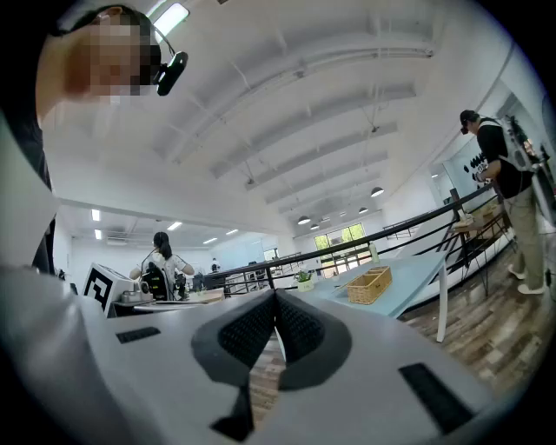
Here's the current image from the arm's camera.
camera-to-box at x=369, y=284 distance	0.48 m
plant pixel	x=303, y=279
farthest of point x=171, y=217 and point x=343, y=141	point x=343, y=141
